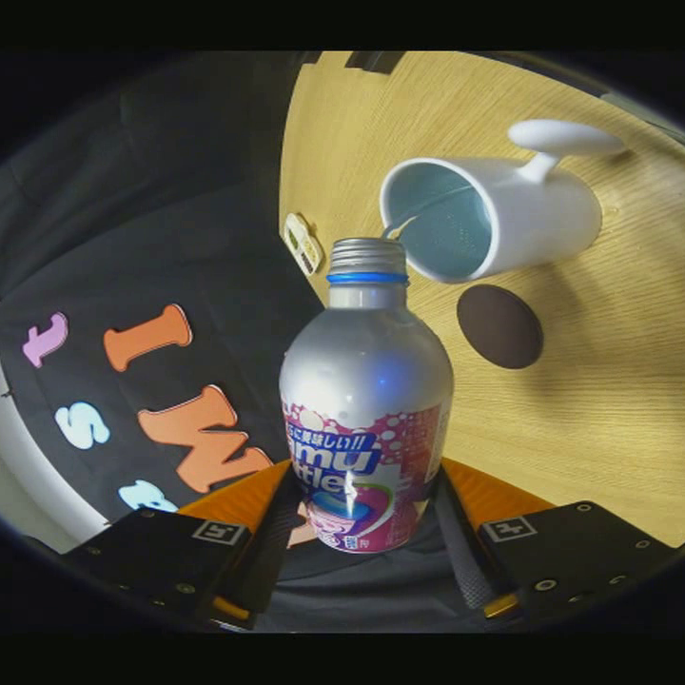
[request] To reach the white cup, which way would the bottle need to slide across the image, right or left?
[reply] right
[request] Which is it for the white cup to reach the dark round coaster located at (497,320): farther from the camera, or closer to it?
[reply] farther
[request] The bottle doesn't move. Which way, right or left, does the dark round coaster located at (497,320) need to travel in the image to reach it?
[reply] left
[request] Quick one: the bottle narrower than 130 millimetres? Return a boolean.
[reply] True
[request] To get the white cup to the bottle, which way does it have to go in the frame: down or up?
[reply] down
